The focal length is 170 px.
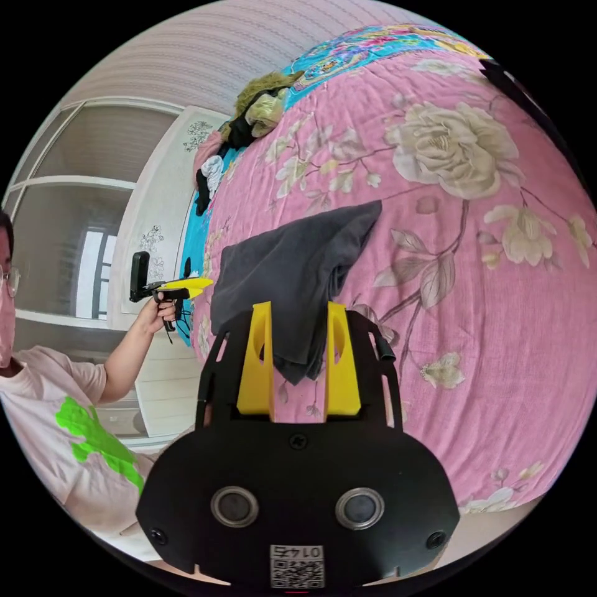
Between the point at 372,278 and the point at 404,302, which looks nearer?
the point at 404,302

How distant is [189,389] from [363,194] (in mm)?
1586

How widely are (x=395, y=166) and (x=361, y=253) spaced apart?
0.408 ft

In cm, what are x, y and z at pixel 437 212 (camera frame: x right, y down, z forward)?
(13.5, -8.8, 11.9)

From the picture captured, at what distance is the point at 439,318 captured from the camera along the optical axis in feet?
0.387

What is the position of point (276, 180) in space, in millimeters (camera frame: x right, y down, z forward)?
(-40, -254, 305)

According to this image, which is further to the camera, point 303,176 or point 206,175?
point 206,175

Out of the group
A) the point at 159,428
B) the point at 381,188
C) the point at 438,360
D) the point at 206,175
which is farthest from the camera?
the point at 159,428

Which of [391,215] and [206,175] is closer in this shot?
[391,215]

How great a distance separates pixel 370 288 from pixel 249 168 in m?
0.499

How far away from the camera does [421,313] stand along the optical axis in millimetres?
130

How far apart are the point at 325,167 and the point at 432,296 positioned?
0.245 metres

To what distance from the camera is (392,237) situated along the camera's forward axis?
0.511 feet

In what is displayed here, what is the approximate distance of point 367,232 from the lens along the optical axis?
0.173 m

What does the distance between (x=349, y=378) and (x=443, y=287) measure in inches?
4.82

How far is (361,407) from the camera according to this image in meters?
0.059

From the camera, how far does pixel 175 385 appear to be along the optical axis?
3.569 feet

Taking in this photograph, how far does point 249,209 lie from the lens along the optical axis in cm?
37.1

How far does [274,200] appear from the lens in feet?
0.995

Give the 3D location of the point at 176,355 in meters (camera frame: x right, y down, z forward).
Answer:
(-0.896, 0.379, 1.106)

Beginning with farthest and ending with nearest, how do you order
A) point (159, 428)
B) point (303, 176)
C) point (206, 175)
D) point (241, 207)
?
point (159, 428) > point (206, 175) > point (241, 207) > point (303, 176)

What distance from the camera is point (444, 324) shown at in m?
0.114

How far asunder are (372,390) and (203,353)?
0.601 meters
